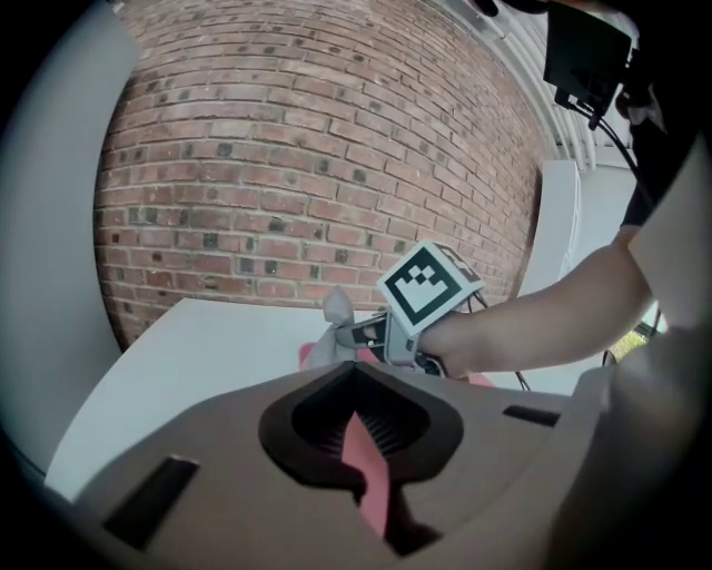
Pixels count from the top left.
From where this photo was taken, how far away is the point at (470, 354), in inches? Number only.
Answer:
5.1
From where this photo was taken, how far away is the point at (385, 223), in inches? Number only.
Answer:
19.6
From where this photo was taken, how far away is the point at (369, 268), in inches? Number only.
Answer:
21.0
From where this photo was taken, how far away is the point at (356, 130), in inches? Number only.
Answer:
14.6
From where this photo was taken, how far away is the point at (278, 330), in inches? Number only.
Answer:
14.2
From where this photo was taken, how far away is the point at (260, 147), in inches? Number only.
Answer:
12.4
